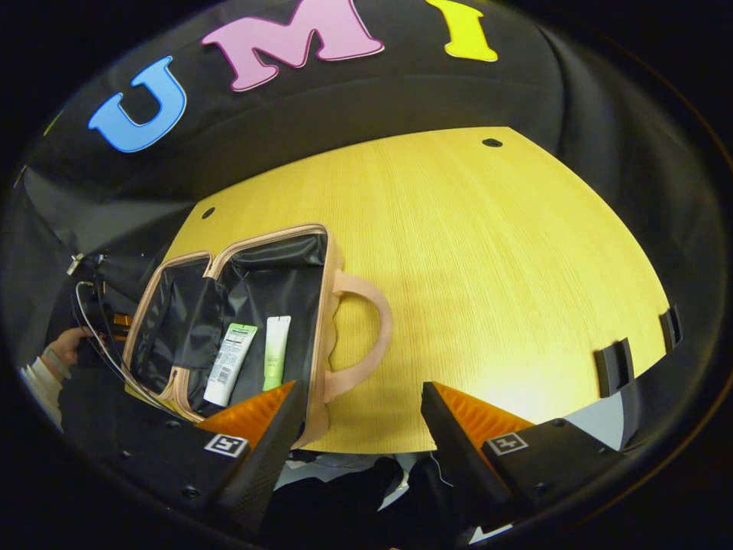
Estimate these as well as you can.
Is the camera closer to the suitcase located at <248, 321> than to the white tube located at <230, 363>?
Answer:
no
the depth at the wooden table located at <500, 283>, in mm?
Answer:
About 285 millimetres.
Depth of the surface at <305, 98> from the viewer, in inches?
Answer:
Close to 16.2 inches.
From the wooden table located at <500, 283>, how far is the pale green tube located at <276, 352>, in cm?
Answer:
31.3 centimetres or so.
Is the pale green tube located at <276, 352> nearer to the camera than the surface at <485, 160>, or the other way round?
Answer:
The pale green tube located at <276, 352>, by the look of it.
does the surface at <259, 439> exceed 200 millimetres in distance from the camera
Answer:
no
